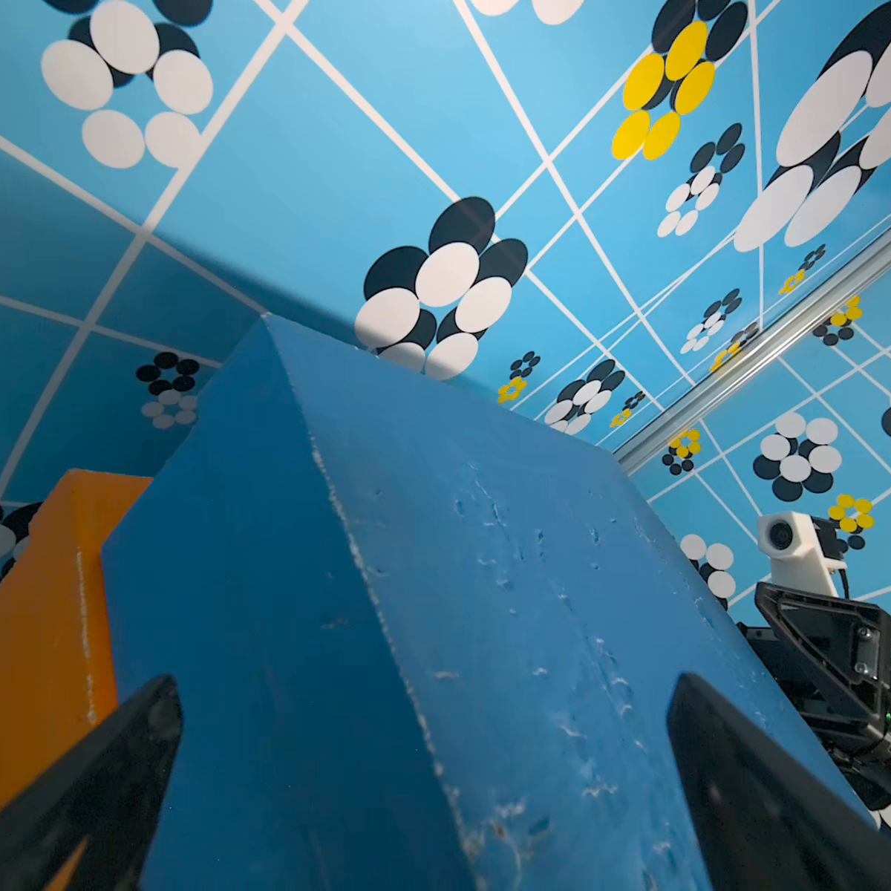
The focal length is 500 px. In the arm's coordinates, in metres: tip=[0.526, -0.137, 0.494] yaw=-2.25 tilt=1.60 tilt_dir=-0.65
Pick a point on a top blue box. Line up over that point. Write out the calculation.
Top blue box: at (449, 578)
Going straight down, the gripper lands at: (382, 727)
Offset right in the picture ≈ 0.008 m
Offset up in the picture ≈ 0.035 m
Picture right, in the arm's axes = (cos(yaw), sin(yaw)) = (cos(-2.25), sin(-2.25)) = (-0.628, -0.778)
Picture up, in the arm's axes = (-sin(yaw), cos(yaw)) = (0.778, -0.628)
Move = offset right · picture right + offset up · picture up = 0.008 · (-0.628, -0.778) + 0.035 · (0.778, -0.628) = (0.022, -0.028) m
Target = tip + move = (0.526, -0.137) + (0.022, -0.028) = (0.548, -0.165) m
Distance to move = √(0.022² + (-0.028)²) = 0.036 m
Lined up before moving (within 0.02 m)? 0.036 ≥ 0.02, so no
